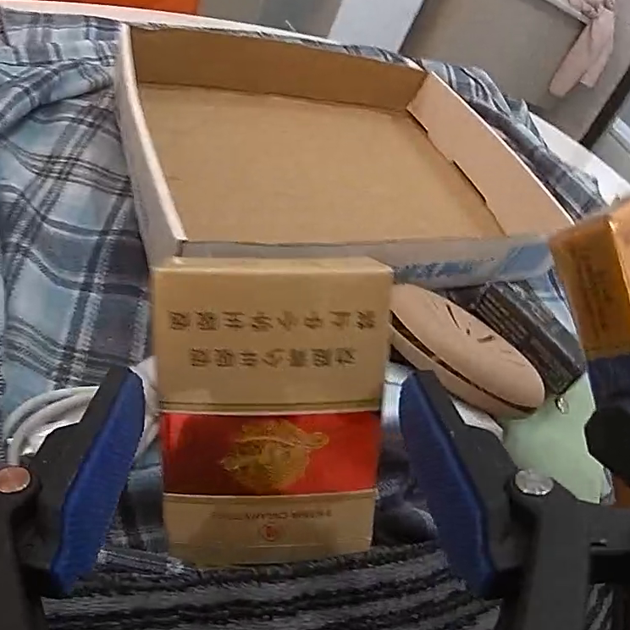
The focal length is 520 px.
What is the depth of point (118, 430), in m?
0.095
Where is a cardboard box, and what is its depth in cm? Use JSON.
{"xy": [271, 352], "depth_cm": 11.7}
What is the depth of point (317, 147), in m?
0.323
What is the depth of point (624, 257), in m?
0.104
